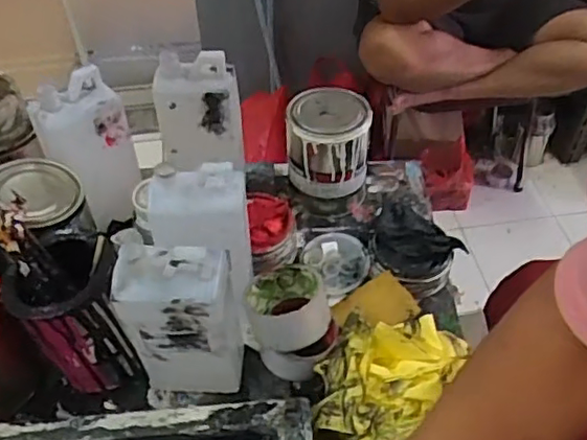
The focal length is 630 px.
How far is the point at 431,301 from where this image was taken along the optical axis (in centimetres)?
78.2

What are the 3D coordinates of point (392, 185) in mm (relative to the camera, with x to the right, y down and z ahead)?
(144, -50, 915)

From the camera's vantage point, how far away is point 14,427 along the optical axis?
2.063ft

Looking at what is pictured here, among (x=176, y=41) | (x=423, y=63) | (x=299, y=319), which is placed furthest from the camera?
(x=176, y=41)

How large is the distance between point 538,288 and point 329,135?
0.405 metres

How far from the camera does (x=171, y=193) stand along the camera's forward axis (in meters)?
0.609

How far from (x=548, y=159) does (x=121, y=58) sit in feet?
5.185

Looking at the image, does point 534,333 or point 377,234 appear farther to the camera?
point 377,234

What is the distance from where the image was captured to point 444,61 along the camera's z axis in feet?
5.064

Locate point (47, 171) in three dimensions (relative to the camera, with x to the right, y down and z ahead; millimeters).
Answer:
(-275, -54, 709)

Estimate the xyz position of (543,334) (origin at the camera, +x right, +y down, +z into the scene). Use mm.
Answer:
(162, 75, 410)

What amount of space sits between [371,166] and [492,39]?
1.003 m

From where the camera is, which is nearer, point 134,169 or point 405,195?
point 134,169

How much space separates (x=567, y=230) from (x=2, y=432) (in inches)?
69.48

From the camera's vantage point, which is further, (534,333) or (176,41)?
(176,41)

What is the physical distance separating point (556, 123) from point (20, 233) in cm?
183.9

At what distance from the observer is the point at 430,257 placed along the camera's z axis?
77.4 cm

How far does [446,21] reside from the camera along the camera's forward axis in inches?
63.02

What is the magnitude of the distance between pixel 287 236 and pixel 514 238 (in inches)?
53.27

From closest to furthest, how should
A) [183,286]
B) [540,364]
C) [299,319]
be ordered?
1. [540,364]
2. [183,286]
3. [299,319]

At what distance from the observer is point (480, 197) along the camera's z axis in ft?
6.648

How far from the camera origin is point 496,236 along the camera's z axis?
1.944 metres

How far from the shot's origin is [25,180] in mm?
695
